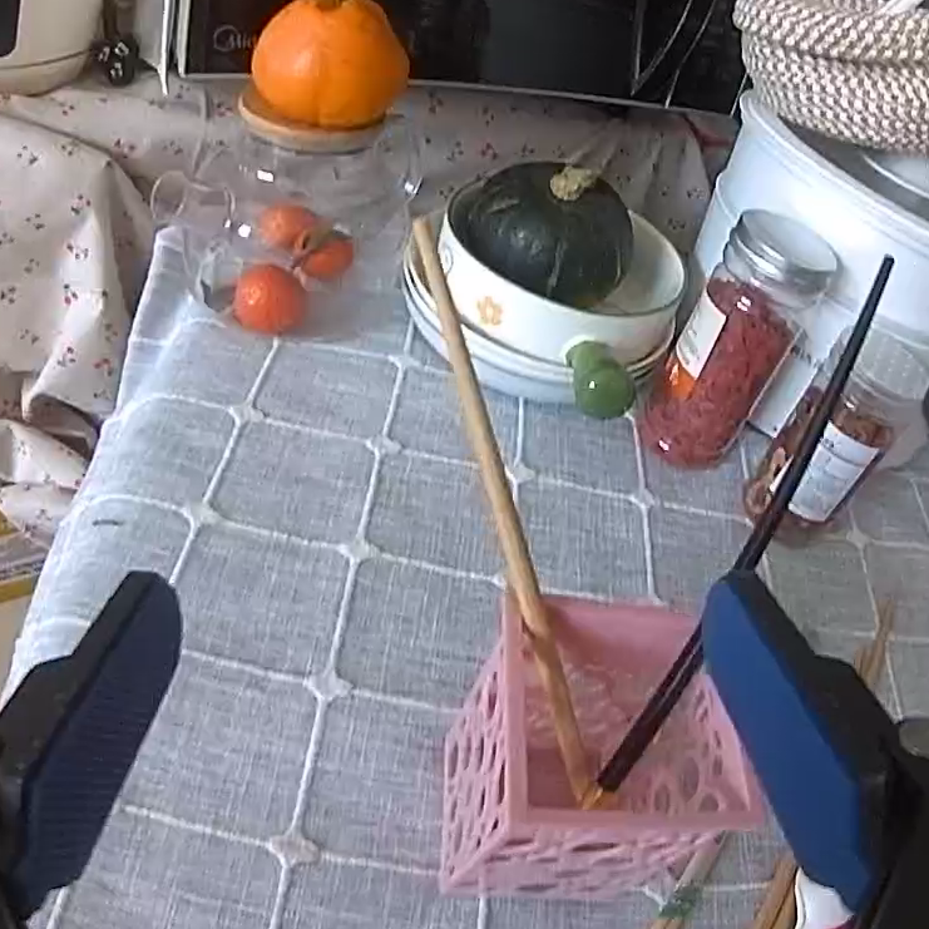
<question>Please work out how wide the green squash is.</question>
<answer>4.1 inches</answer>
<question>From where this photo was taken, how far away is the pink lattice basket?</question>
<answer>6.6 inches</answer>
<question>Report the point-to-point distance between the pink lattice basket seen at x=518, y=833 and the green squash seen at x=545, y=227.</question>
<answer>12.5 inches</answer>
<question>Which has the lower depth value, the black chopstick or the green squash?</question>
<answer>the black chopstick</answer>
